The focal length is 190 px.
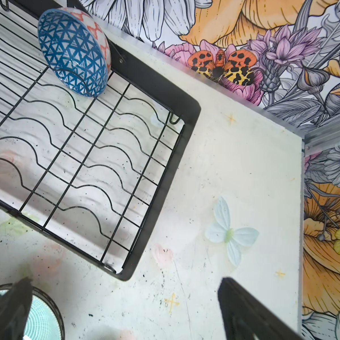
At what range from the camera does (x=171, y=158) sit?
1.099 ft

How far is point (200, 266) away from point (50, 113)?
13.51 inches

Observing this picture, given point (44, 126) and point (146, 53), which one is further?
point (146, 53)

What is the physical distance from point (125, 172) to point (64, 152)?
4.00 inches

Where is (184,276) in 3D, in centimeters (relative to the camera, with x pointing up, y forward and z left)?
(-16.5, 32.0, -2.1)

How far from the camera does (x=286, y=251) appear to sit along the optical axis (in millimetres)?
435

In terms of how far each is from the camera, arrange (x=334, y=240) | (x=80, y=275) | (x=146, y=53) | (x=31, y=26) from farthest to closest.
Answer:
(x=334, y=240) → (x=146, y=53) → (x=31, y=26) → (x=80, y=275)

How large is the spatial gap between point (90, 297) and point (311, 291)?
470 millimetres

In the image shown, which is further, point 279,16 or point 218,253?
point 279,16

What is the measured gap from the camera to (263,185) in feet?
1.508

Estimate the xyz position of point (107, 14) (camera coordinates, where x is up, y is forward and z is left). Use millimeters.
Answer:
(315, 408, 139)

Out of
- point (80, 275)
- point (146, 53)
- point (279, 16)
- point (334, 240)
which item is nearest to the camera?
point (80, 275)

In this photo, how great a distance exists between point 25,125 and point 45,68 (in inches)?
3.73

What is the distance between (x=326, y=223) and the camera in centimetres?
51.2

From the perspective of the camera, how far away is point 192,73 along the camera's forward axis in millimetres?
489

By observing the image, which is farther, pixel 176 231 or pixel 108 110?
pixel 176 231

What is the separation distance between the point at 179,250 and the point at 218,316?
11.7 cm

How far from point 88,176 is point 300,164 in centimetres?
49.6

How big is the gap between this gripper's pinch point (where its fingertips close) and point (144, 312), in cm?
23.6

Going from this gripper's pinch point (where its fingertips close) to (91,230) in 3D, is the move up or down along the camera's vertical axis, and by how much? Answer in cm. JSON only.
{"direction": "down", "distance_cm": 3.1}

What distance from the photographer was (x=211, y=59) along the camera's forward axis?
0.468 metres

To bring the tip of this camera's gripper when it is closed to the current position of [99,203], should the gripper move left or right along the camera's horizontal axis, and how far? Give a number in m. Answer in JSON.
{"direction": "left", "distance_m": 0.088}

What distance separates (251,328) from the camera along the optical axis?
77mm

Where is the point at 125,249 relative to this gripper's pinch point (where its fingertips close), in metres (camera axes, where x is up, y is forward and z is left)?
(-0.060, 0.190, 0.047)

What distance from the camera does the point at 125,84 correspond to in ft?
1.133

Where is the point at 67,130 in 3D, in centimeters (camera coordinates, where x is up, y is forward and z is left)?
(5.8, 27.5, 16.2)

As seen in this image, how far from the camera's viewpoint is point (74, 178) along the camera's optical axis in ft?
0.872
